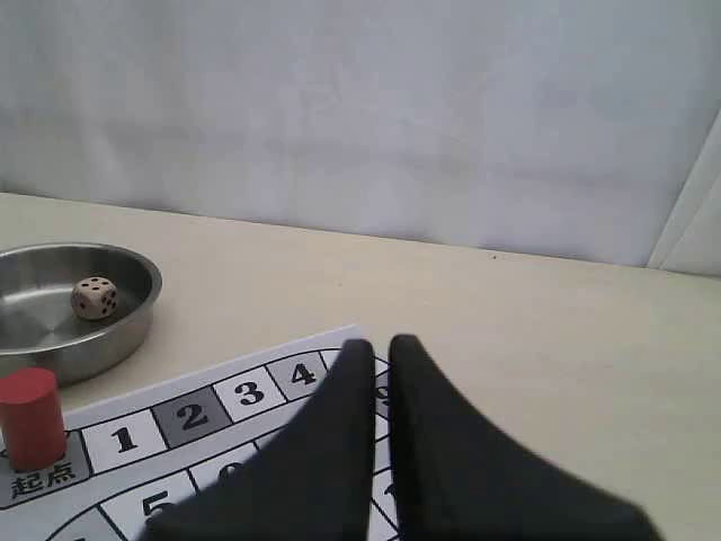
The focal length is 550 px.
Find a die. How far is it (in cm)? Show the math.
Location: (95, 296)
Edge pixels: (94, 276), (94, 320)
Apparent size = 320 - 276 = 44 px
Actual size: about 4.1 cm
Distance = focal length * actual size / apparent size = 550 * 4.1 / 44 = 51.2 cm
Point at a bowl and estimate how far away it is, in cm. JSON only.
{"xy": [133, 325], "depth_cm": 44.4}
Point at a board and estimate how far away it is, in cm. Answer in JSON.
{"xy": [169, 389], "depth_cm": 43.2}
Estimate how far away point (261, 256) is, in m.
0.649
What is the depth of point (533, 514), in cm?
5.4
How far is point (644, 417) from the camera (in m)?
0.457
